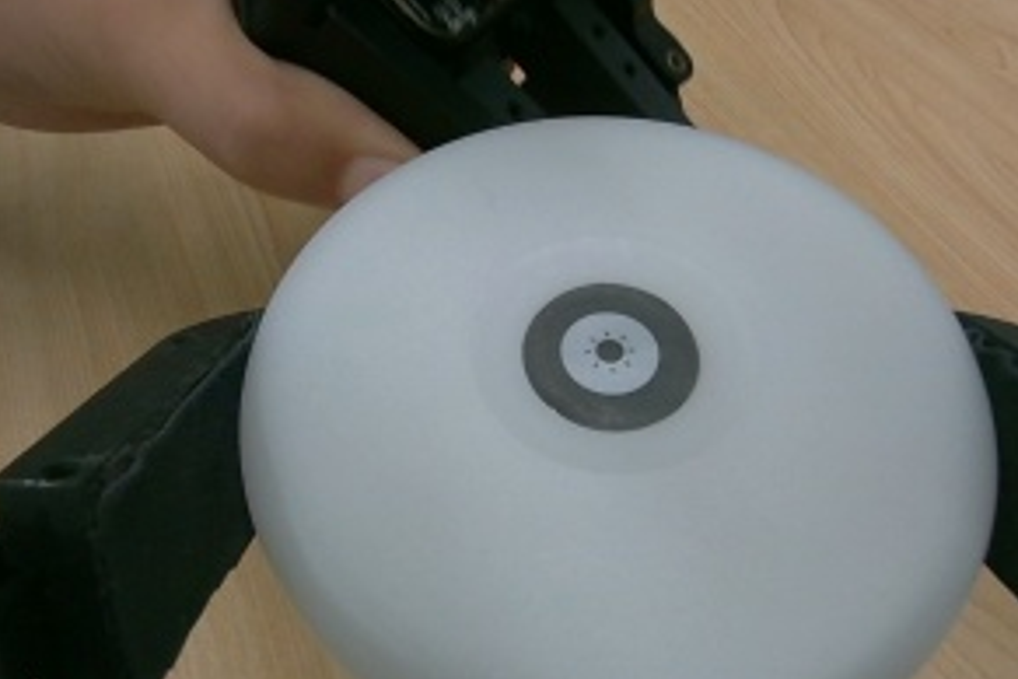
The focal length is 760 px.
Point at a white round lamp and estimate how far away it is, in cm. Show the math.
Location: (620, 428)
Edge pixels: (243, 418), (988, 418)
Span in pixels = 988 - 243 = 745 px
Actual span ~ 7.5 cm
Distance = focal length * actual span / span in pixels = 760 * 7.5 / 745 = 7.7 cm
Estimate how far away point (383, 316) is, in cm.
7.8
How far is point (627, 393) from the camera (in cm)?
7.3
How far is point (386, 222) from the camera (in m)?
0.084
